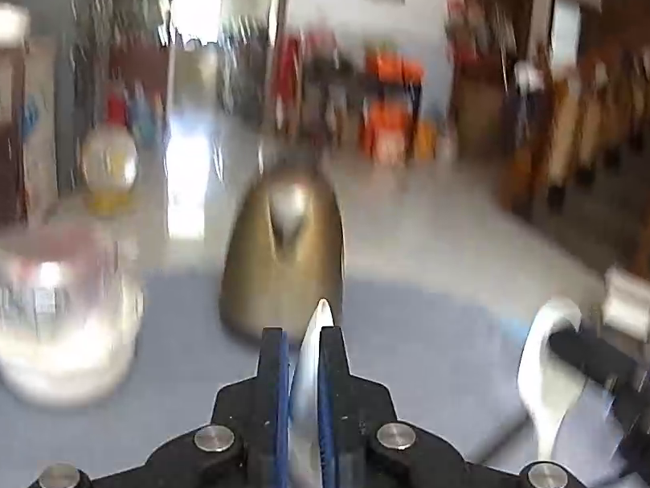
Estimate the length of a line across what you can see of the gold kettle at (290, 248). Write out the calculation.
Real size: about 13.4 cm
Edge pixels: (226, 246), (343, 251)
Apparent size = sqrt((343 - 226)^2 + (251 - 246)^2) = 117 px
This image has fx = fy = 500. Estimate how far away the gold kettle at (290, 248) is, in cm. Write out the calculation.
Depth = focal length * real size / apparent size = 500 * 13.4 / 117 = 57.3 cm
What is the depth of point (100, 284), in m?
0.43
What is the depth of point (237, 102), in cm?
478.6
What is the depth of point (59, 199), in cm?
253.9
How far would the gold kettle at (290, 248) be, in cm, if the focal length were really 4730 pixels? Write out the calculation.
Depth = focal length * real size / apparent size = 4730 * 13.4 / 117 = 541.7 cm
